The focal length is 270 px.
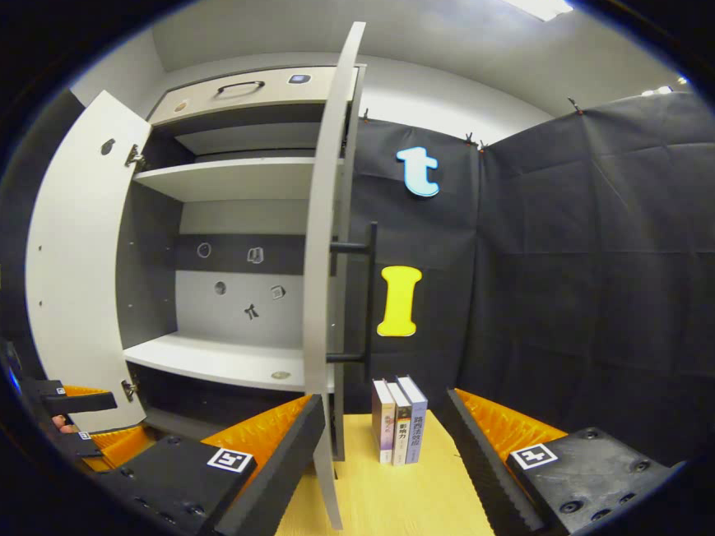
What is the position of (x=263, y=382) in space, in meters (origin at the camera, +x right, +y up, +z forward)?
(-0.173, -0.230, 0.410)

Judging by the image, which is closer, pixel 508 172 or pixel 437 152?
pixel 508 172

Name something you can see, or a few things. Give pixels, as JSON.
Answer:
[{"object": "table", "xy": [394, 501]}]

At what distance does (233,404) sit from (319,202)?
27.08 inches

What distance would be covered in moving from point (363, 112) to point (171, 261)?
1.063m

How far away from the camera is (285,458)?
7.5 centimetres

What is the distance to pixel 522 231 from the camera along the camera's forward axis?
828mm

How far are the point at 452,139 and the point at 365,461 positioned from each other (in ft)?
4.760

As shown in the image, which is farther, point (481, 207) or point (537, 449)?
point (481, 207)

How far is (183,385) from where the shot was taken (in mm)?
585

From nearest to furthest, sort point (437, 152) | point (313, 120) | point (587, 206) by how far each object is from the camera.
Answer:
point (313, 120) < point (587, 206) < point (437, 152)

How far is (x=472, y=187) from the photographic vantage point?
3.391 ft

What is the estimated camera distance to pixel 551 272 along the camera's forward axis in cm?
68.9

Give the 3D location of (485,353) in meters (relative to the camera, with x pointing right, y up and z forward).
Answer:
(0.508, -0.388, 0.917)

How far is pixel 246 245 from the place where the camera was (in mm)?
634

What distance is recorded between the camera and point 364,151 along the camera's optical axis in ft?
3.170

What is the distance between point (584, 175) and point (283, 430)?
0.997 meters

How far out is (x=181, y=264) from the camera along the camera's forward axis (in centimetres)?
62.0
